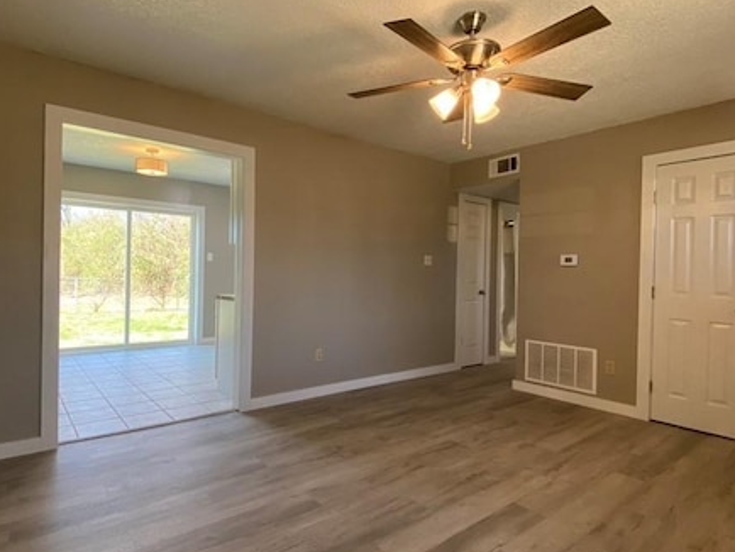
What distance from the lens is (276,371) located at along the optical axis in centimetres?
385

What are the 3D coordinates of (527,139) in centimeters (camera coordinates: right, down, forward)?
(148, -127, 432)

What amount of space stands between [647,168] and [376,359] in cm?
288

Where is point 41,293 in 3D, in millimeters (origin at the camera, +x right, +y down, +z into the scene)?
(-2031, 110, 2694)

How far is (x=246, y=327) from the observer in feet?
11.9

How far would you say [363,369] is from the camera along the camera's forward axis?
14.7 ft

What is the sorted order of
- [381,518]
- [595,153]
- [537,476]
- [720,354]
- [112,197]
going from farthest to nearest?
[112,197]
[595,153]
[720,354]
[537,476]
[381,518]

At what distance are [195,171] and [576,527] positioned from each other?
5.89 meters

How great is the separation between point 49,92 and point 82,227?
378cm

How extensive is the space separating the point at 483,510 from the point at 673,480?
125 centimetres

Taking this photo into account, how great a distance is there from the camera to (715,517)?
2.25 metres

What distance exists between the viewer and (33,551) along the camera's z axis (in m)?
1.74

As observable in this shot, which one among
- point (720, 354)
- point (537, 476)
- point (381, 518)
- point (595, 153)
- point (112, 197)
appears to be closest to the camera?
point (381, 518)

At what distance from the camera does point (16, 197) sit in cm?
260

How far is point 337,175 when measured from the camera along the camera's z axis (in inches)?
167

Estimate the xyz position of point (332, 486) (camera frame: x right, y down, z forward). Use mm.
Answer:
(-193, 1121, 2391)

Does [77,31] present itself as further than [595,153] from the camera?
No

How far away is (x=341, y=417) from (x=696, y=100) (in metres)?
3.49

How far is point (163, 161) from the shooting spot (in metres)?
4.96

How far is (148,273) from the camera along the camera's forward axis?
6.47m

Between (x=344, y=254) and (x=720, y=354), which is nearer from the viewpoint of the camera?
(x=720, y=354)

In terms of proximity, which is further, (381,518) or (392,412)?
(392,412)

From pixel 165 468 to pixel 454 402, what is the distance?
245 cm
